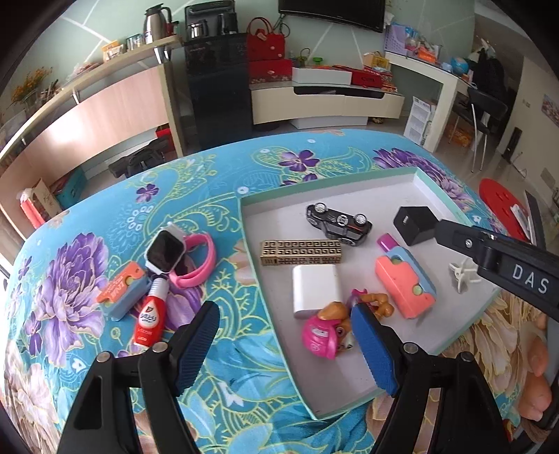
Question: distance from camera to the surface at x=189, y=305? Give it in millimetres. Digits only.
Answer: 191

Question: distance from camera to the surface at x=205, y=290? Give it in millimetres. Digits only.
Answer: 201

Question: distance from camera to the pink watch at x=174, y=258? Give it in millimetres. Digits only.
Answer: 187

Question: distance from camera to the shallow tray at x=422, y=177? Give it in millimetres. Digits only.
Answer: 282

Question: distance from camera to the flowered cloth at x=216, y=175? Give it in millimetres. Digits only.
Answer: 297

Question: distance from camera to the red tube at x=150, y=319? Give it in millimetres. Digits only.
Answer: 162

